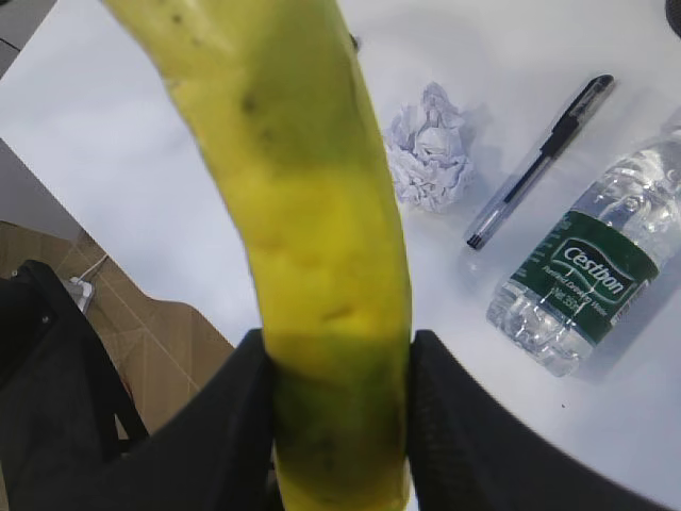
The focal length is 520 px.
pixel [304, 169] depth from viewpoint: 8 cm
range to pixel [463, 373]: 9 cm
pixel [543, 372] z distance from camera: 34 cm
range pixel [603, 218] to pixel [643, 91]: 12 cm
pixel [610, 53] vs pixel [603, 218] nearer camera: Pixel [603, 218]
pixel [118, 284] camera depth: 148 cm
camera-to-pixel [643, 91] distance: 36 cm
direct distance pixel [118, 284]–pixel [610, 53]: 140 cm
